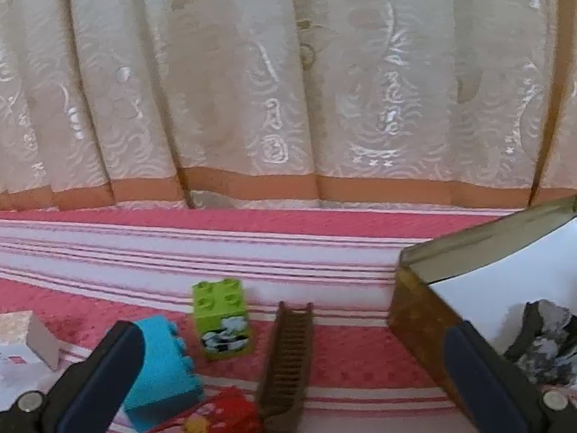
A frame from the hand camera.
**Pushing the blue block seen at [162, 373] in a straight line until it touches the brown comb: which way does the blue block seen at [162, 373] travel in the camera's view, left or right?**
right

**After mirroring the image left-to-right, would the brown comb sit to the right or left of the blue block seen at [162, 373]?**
left

